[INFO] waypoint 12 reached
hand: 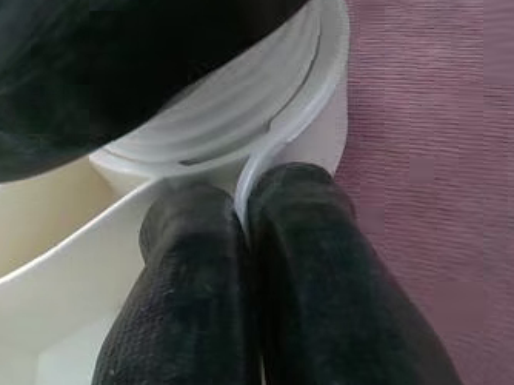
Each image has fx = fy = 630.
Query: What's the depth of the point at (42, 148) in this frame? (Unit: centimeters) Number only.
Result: 6.5
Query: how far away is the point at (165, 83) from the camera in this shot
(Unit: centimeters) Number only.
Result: 6.3
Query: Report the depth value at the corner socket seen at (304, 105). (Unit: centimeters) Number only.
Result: 10.2
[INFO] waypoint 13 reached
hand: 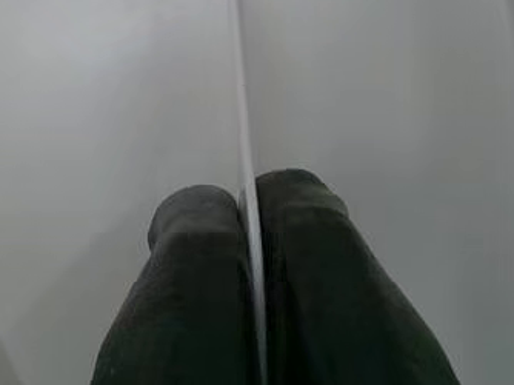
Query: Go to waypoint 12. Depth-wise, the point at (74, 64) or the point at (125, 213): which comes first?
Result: point at (74, 64)
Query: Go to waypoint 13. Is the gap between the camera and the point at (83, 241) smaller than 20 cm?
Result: Yep
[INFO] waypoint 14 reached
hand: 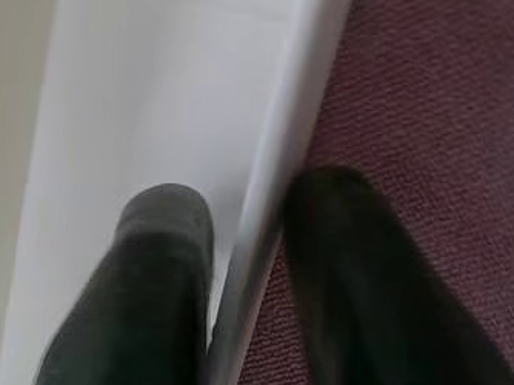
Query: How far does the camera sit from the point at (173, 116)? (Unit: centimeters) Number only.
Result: 13.2
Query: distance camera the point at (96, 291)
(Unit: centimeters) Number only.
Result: 7.0
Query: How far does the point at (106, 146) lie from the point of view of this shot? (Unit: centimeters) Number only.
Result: 14.1
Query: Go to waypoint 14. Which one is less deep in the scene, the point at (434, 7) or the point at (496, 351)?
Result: point at (496, 351)
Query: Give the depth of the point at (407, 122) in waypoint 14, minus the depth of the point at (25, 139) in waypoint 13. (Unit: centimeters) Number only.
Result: -2.1
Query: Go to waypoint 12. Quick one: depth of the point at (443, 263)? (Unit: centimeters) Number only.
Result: 14.5
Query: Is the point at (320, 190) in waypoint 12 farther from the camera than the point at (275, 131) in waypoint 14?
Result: Nope
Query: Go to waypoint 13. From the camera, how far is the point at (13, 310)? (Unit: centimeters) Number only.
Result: 11.2
